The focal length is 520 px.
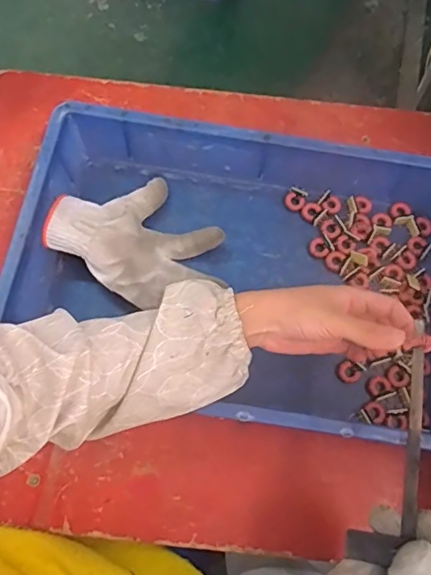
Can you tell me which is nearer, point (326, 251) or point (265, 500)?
point (265, 500)

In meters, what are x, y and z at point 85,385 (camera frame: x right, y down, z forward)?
(-0.095, 0.073, 0.387)

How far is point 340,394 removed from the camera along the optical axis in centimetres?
51.8

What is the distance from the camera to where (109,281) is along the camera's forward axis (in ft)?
1.664

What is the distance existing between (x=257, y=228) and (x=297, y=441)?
0.231 meters

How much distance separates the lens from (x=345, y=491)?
19.16 inches

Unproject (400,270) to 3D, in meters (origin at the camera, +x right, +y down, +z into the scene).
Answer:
(0.200, -0.018, 0.556)

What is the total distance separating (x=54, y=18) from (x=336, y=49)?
0.854 metres

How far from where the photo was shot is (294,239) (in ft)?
1.887

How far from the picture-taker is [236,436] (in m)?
0.502

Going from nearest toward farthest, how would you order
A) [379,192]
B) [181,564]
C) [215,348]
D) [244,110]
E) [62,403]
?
[62,403] < [215,348] < [181,564] < [379,192] < [244,110]

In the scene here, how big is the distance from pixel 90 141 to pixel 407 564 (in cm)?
49.7

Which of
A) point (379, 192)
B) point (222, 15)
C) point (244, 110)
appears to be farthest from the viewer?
point (222, 15)

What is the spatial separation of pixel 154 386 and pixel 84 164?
308 mm

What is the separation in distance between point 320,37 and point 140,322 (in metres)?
1.456

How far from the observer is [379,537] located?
362 millimetres

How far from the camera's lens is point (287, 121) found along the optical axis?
0.640 metres

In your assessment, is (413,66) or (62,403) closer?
(62,403)

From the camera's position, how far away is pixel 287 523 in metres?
0.479

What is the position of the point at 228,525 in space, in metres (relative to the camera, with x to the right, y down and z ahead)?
(0.013, 0.218, 0.475)

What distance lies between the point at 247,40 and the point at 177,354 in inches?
56.97

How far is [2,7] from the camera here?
1.630 metres

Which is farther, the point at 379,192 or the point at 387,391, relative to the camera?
the point at 379,192
